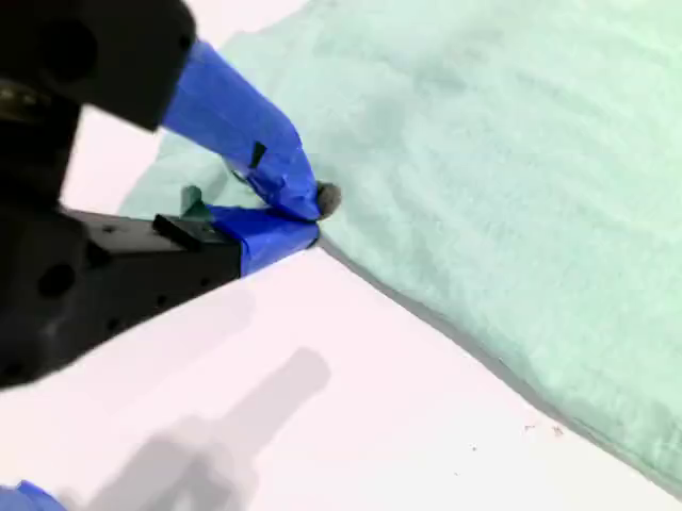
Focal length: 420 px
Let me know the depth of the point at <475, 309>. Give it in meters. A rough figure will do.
0.13 meters
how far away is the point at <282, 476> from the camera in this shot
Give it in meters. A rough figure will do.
0.13 meters
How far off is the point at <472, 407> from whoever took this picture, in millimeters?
119 millimeters
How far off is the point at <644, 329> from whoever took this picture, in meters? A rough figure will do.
0.12 meters
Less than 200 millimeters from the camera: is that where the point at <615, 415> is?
yes
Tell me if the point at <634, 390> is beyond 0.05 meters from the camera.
yes
